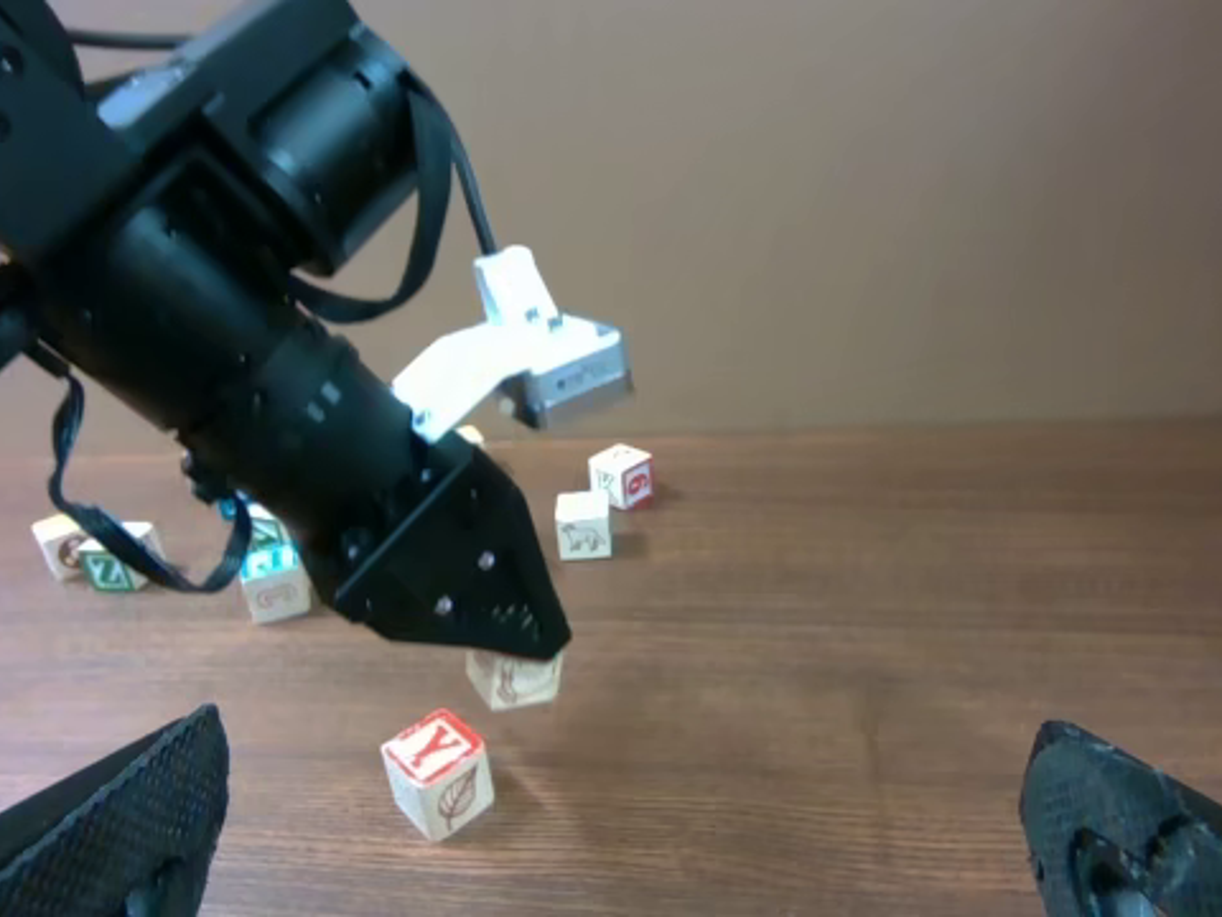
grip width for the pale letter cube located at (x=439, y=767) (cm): 3.8
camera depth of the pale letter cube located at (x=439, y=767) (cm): 30.7
